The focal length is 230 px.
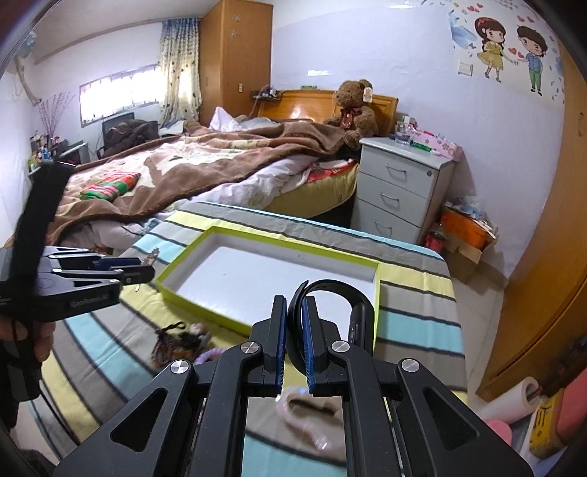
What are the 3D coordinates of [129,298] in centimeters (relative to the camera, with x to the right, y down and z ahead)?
(-24.4, 7.9, 26.9)

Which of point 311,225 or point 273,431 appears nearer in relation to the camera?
point 273,431

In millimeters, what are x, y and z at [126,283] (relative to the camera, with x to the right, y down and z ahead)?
(-157, 35, 170)

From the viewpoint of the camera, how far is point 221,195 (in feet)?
2.214

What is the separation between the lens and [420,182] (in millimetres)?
815

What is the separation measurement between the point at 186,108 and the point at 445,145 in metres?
2.684

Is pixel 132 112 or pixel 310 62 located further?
pixel 132 112

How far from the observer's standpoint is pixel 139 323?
0.240 metres

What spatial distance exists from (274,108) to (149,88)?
1630mm

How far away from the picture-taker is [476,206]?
91.7cm

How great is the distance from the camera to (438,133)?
0.989 m

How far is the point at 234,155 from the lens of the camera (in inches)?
42.48

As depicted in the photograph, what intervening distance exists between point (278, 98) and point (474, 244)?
76.33 inches

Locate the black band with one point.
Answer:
(330, 293)

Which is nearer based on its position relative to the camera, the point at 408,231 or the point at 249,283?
the point at 249,283

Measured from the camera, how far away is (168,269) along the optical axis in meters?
0.283

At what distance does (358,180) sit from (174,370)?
44.22 inches

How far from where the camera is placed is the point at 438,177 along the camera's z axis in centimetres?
76.9
